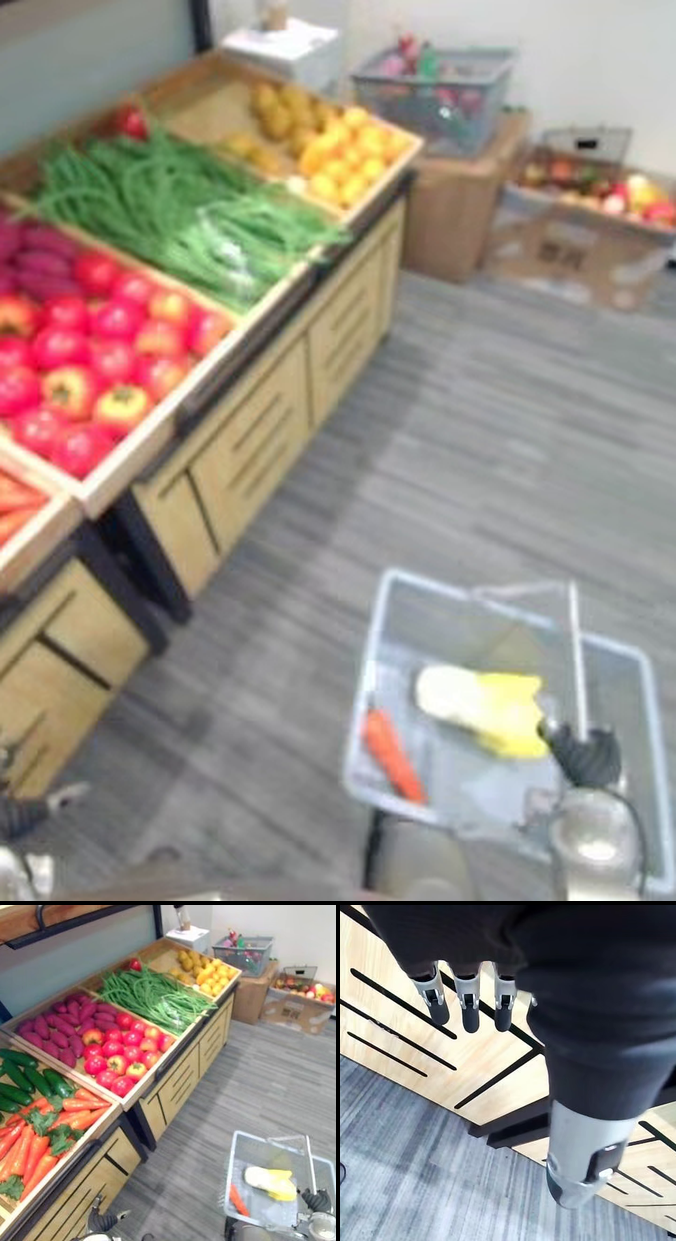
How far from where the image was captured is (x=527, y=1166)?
0.918 meters

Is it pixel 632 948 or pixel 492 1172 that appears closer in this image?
pixel 632 948

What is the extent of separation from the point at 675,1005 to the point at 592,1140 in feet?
0.180

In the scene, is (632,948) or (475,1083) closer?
(632,948)

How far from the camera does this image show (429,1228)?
0.643 m

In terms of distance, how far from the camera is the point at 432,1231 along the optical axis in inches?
25.39

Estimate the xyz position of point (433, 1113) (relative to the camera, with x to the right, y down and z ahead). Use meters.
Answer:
(-0.283, 0.153, 0.785)

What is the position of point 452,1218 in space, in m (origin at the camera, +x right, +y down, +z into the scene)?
(-0.188, 0.493, 0.694)

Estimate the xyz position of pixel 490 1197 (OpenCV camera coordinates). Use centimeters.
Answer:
(-6.8, 48.0, 79.8)

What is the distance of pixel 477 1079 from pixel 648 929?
603 mm

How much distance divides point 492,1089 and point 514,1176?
460mm

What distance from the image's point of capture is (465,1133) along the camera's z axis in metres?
0.828

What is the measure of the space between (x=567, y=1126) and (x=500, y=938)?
2.66 inches

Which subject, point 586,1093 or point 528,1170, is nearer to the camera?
point 586,1093

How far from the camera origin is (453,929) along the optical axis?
0.202 ft

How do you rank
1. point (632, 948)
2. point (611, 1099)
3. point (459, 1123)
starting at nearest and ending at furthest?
1. point (632, 948)
2. point (611, 1099)
3. point (459, 1123)

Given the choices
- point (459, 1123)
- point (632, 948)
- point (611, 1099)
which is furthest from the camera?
point (459, 1123)

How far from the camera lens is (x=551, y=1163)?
10.7cm

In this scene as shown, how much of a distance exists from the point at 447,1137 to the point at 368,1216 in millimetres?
318

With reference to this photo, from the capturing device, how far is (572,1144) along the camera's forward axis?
0.090 metres

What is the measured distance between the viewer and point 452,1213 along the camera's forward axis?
2.297 feet

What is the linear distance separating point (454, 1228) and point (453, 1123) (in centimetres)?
35.3

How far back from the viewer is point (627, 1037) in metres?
0.052
